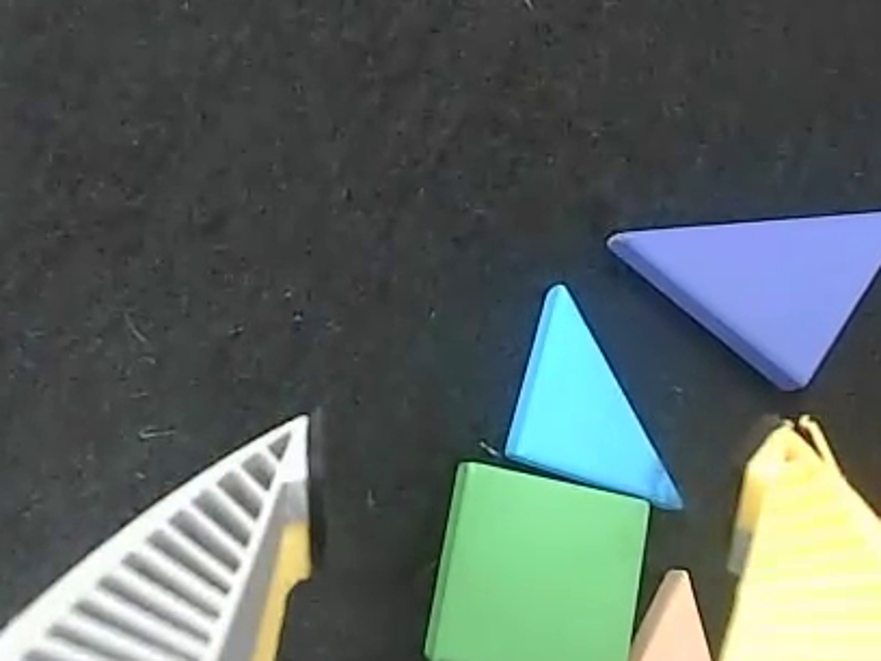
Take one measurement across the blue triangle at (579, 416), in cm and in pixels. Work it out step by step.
Real size ≈ 2.6 cm
Endpoints: (504, 457), (626, 391)
Size in pixels = √((626 − 504)² + (457 − 391)²) = 139 px
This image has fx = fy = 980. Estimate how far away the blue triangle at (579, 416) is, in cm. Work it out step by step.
Distance from the camera = focal length × real size ÷ size in pixels = 980 × 2.6 ÷ 139 = 18.3 cm
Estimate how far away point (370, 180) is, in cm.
19.2
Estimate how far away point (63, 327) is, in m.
0.176
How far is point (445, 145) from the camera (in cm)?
19.6
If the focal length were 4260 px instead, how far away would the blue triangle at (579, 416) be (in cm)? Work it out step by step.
Distance from the camera = focal length × real size ÷ size in pixels = 4260 × 2.6 ÷ 139 = 79.7 cm
